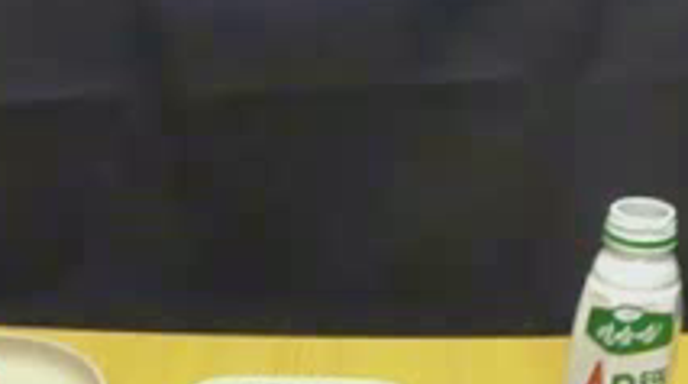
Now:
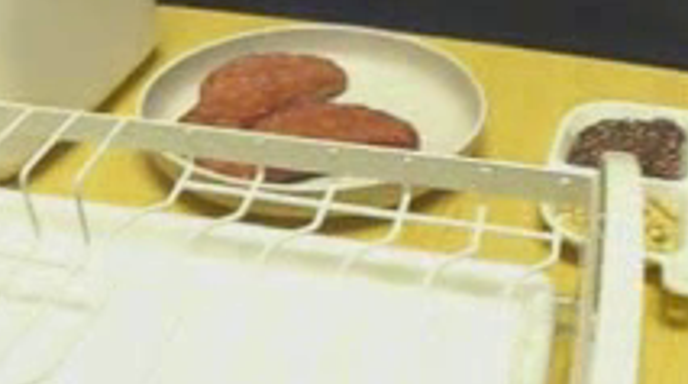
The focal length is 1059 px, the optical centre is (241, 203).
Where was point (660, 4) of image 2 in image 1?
[279, 267]
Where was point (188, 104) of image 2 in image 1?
out of view
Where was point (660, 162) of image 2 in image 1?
out of view
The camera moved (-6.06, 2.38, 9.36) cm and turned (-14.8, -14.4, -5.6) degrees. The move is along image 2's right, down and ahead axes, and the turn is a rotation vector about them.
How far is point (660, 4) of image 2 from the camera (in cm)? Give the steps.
Same point in image 1: (279, 267)
Lens distortion: too large to triangulate
Depth by eye ≈ 74.8 cm
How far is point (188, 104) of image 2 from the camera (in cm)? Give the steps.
Same point in image 1: out of view, so can't triangulate
Depth by eye ≈ 63.8 cm
